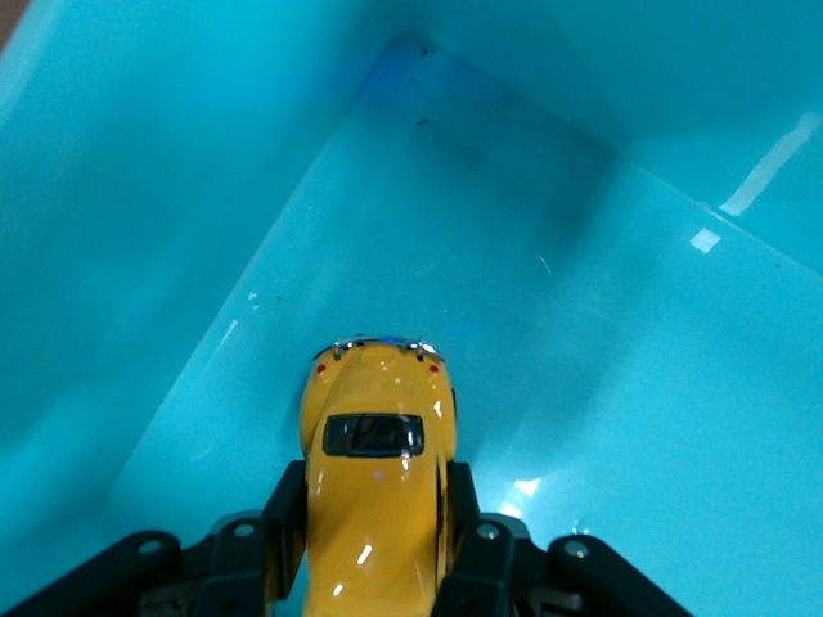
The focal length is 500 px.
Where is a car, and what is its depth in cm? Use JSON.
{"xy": [378, 431], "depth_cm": 13.5}
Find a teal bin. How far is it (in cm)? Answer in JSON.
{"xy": [244, 134], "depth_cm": 13.9}
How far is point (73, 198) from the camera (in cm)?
10.4
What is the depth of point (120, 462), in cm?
18.4
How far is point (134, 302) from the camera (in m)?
0.141
